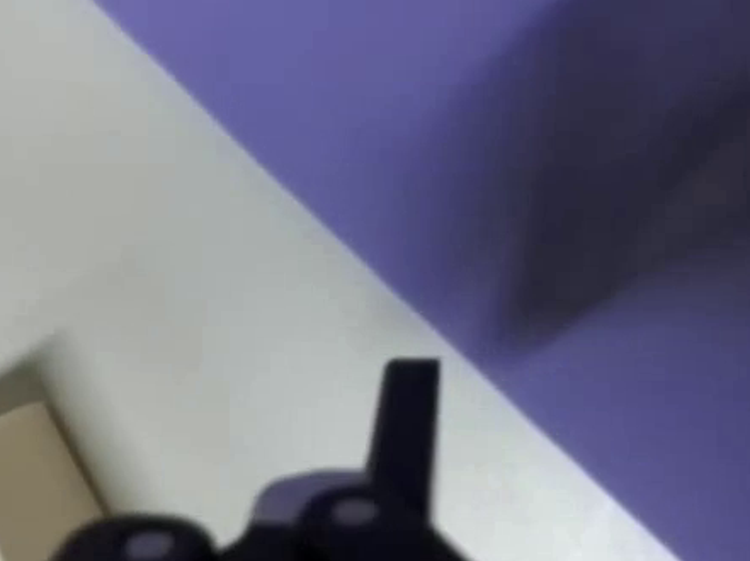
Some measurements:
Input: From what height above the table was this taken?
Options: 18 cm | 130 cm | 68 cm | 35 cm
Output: 18 cm
